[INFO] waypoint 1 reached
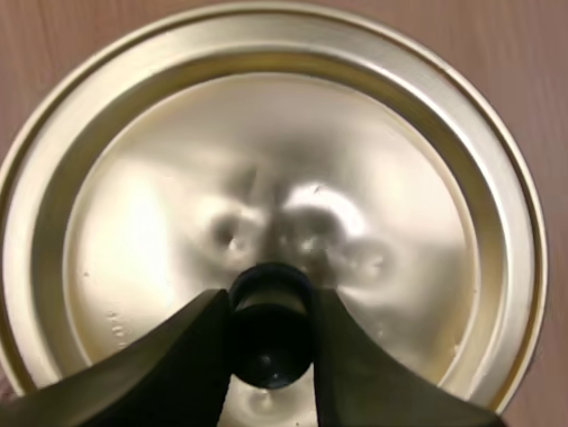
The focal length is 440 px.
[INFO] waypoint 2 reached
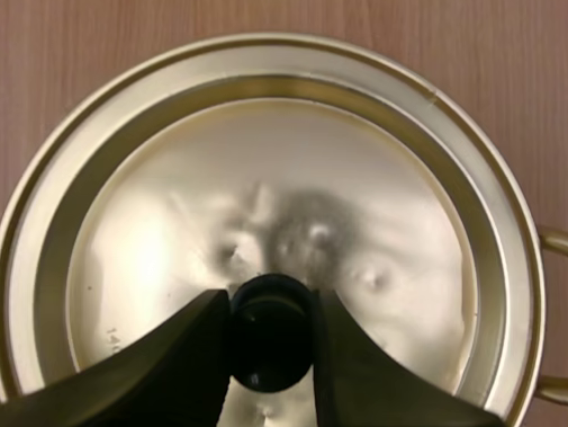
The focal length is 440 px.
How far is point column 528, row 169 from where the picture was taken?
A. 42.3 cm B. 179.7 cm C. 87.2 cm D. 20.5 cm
D. 20.5 cm

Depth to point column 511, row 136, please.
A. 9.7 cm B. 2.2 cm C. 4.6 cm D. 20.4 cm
D. 20.4 cm

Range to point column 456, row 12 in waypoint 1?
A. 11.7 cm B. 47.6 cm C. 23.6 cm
C. 23.6 cm

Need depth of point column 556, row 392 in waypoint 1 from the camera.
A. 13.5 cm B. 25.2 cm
B. 25.2 cm

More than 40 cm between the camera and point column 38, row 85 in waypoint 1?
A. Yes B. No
B. No

